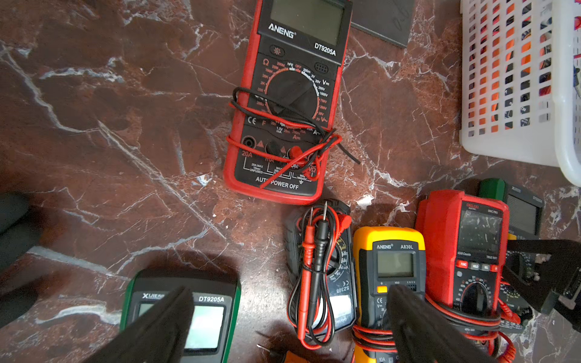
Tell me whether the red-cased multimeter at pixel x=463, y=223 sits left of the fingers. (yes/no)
No.

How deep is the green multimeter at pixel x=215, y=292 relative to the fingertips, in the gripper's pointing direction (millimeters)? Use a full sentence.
Along the tool axis, the green multimeter at pixel x=215, y=292 sits beyond the tool tip by 48mm.

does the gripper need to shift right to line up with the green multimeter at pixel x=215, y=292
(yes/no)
No.

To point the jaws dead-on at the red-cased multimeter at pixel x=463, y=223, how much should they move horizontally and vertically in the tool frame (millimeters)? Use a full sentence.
The sideways and vertical offset from the gripper's axis to the red-cased multimeter at pixel x=463, y=223 is 176mm to the right and 41mm down.

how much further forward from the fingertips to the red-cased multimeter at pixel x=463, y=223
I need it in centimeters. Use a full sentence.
The approach-axis offset between the TCP and the red-cased multimeter at pixel x=463, y=223 is 10.3cm.

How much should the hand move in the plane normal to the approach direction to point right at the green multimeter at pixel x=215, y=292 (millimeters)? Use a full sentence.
The sideways and vertical offset from the gripper's axis to the green multimeter at pixel x=215, y=292 is 61mm to the left and 65mm down.

